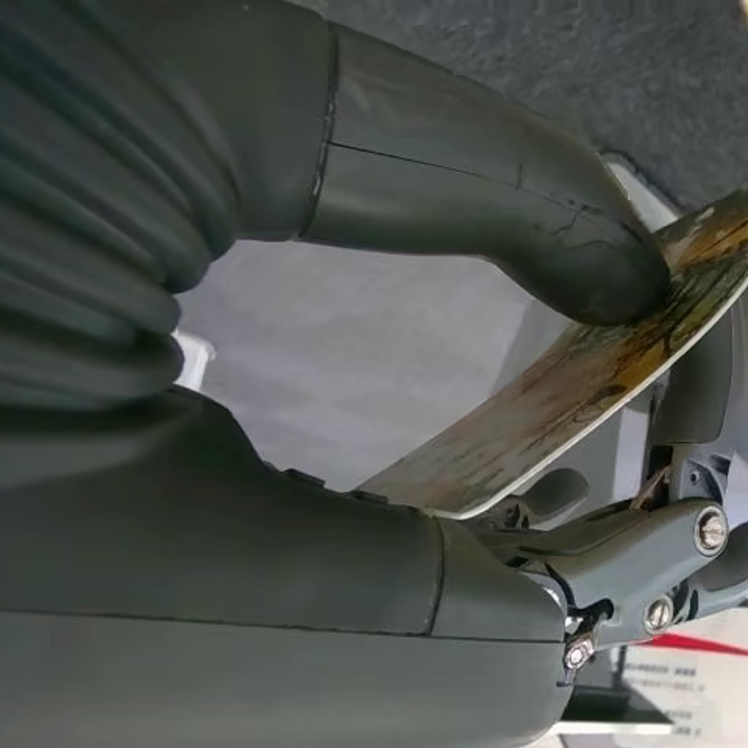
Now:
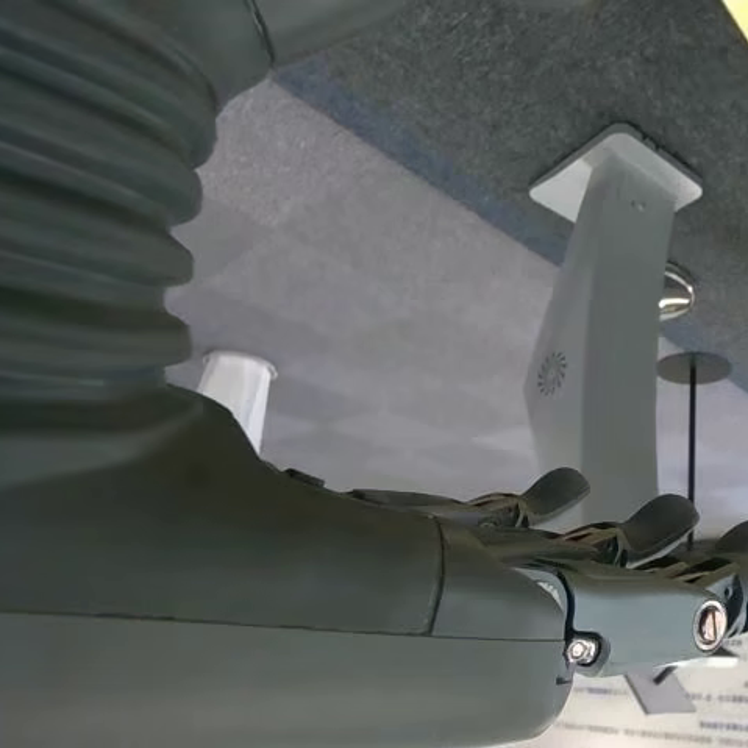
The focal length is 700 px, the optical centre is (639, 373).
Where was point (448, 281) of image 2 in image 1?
[413, 285]
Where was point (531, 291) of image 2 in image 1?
[498, 305]
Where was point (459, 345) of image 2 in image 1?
[416, 349]
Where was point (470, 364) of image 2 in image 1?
[425, 369]
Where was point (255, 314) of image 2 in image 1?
[200, 293]
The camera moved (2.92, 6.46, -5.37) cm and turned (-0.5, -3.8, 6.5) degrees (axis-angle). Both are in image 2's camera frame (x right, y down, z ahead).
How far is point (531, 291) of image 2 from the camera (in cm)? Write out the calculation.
In image 1: (498, 305)
Lens distortion: small
Corrected for the turn = (498, 305) rotated by (0.5, 3.8, -6.5) degrees = (539, 313)
Shift in y = 313 − 291 = 22 px
Pixels from centre = 313 − 373 = -60 px
Depth = (focal length × move down − pixels from centre × move ahead) / shift = (700 × 6.46 − (-60) × (-5.37)) / 22 = (4522 − 322.2) / 22 = 4199.8 / 22 = 190.9 cm
